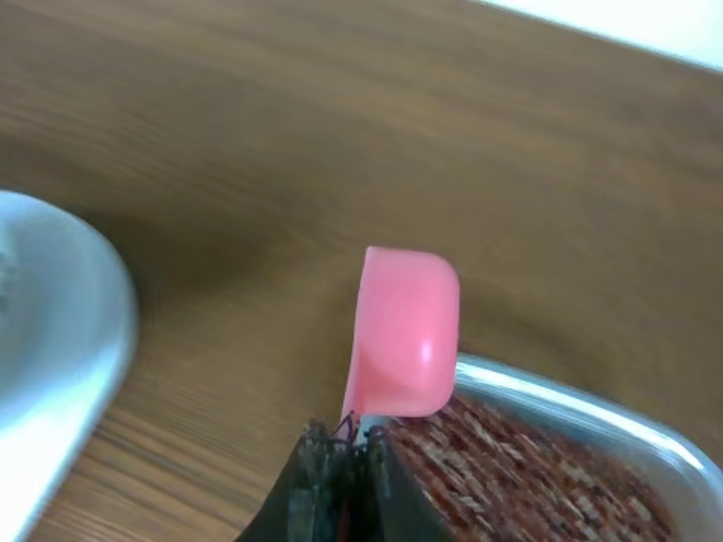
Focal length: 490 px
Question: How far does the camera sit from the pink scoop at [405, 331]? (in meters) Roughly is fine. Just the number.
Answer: 0.11

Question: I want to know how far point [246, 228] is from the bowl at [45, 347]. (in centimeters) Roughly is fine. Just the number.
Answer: 13

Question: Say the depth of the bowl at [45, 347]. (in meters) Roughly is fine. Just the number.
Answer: 0.23

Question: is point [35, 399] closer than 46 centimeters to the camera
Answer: Yes

